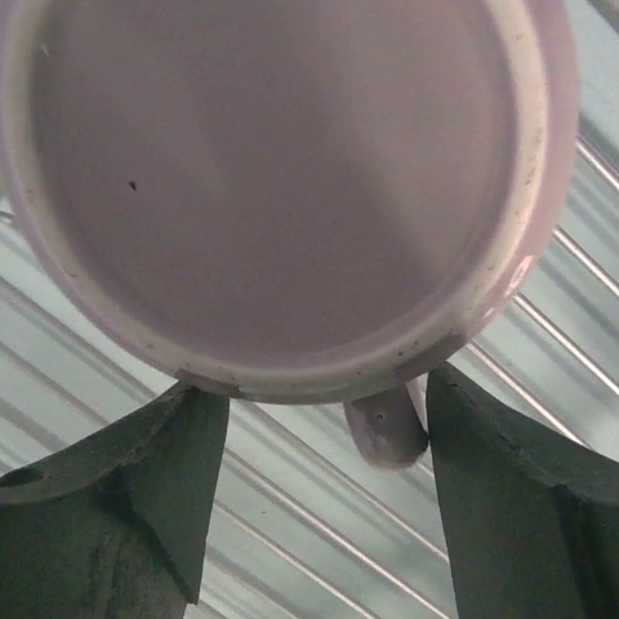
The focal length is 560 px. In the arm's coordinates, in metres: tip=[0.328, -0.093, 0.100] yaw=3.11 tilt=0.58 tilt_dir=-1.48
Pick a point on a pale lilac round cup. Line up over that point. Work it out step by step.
Pale lilac round cup: at (288, 164)
Where the gripper would land: (344, 283)
Error right in the picture ≈ -0.003 m
Error up in the picture ≈ 0.057 m
Picture right, in the arm's axes = (cos(yaw), sin(yaw)) = (cos(3.11), sin(3.11)) = (-1.000, 0.032)
Picture up, in the arm's axes = (-sin(yaw), cos(yaw)) = (-0.032, -1.000)
Move = error right * picture right + error up * picture up = -0.003 * (-1.000, 0.032) + 0.057 * (-0.032, -1.000) = (0.001, -0.057) m
New position = tip + move = (0.328, -0.093) + (0.001, -0.057) = (0.329, -0.150) m
Length of the move = sqrt(0.001^2 + (-0.057)^2) = 0.057 m
Already lined up (within 0.02 m)? 0.057 >= 0.02, so no
